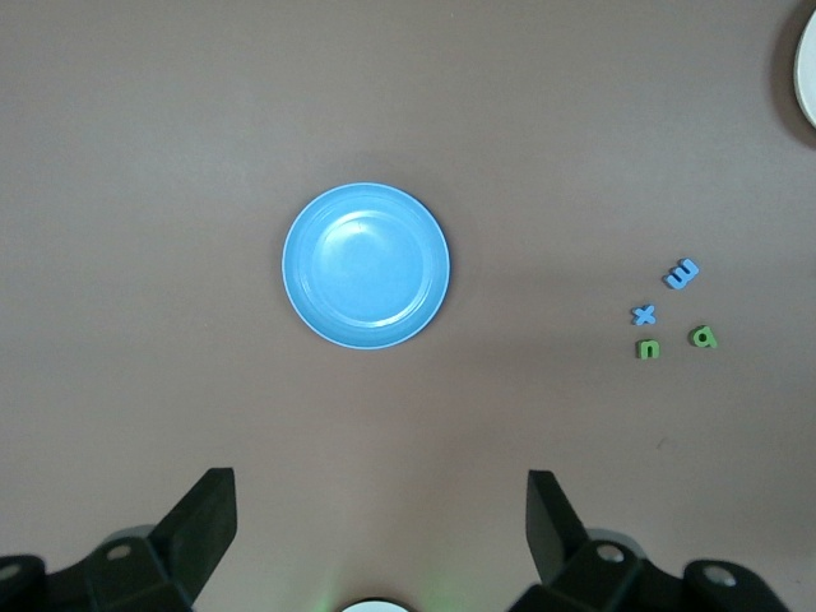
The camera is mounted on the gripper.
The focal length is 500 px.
* **the blue plate at (x=366, y=262) span across:** 0.200 m
